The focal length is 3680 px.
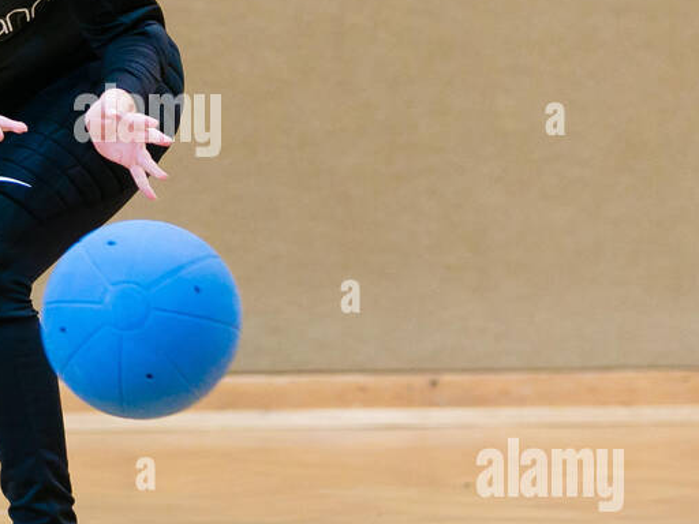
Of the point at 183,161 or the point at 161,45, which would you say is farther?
the point at 183,161

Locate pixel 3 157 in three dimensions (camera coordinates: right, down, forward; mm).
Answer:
(-608, -183, 6439)

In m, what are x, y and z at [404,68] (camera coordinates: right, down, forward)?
(0.20, -0.70, 13.29)

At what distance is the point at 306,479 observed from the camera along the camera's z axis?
10399 millimetres

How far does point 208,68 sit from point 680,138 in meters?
1.79

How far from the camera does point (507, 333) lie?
13.4 metres

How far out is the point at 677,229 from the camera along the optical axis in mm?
13532

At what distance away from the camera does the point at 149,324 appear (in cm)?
629

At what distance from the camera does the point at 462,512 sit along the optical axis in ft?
30.0

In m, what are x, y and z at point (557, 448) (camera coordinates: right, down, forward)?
(0.66, 0.59, 11.73)

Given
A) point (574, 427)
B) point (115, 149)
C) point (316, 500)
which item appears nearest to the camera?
point (115, 149)

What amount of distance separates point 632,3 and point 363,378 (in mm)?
1705

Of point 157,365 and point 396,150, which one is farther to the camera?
point 396,150

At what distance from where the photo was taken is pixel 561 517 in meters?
8.92

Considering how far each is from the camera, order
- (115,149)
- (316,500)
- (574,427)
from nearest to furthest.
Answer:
(115,149) < (316,500) < (574,427)

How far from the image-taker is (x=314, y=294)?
43.2 ft

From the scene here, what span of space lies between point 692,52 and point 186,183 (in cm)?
195

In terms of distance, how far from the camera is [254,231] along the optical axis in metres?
13.1

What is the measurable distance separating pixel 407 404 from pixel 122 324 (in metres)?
6.91

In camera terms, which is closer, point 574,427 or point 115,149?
point 115,149

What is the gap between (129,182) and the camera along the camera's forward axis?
6.67 meters

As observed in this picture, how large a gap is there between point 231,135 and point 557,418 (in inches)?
60.2

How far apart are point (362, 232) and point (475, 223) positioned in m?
0.43
